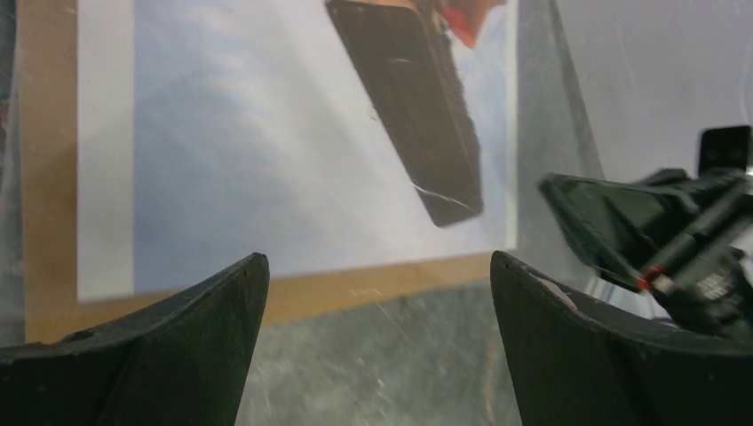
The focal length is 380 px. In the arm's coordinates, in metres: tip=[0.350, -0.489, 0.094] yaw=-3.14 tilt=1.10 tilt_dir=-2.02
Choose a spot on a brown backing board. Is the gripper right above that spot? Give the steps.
Brown backing board: pixel (50, 177)
Going straight down, the gripper lands at: (296, 255)
Error right in the image: about -0.098 m
Error up in the image: about 0.031 m
Image right, in the arm's axes = (cos(yaw), sin(yaw)) = (cos(-3.14), sin(-3.14)) = (-1.000, -0.002)
Image up, in the arm's axes = (-sin(yaw), cos(yaw)) = (0.002, -1.000)
Move = error right * image right + error up * image up = -0.098 * (-1.000, -0.002) + 0.031 * (0.002, -1.000) = (0.098, -0.031) m
Target = tip + move = (0.350, -0.489) + (0.098, -0.031) = (0.448, -0.520) m
Length of the move = sqrt(0.098^2 + (-0.031)^2) = 0.103 m
Lined up (within 0.02 m)? 0.103 >= 0.02, so no
